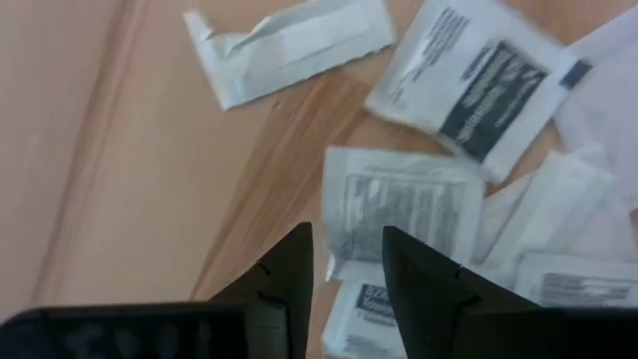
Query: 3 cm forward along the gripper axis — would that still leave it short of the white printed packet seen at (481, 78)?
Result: no
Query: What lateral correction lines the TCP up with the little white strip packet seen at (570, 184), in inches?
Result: 3.0 to the right
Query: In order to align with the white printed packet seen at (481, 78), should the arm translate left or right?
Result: right
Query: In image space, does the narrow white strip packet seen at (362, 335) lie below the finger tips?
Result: yes
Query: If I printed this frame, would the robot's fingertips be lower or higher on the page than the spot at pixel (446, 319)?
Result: higher
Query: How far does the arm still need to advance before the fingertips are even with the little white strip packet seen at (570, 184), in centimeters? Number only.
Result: 0.9
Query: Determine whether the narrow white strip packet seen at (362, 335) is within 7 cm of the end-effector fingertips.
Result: yes
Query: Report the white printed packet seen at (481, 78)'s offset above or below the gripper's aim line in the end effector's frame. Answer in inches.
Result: 2.0 up
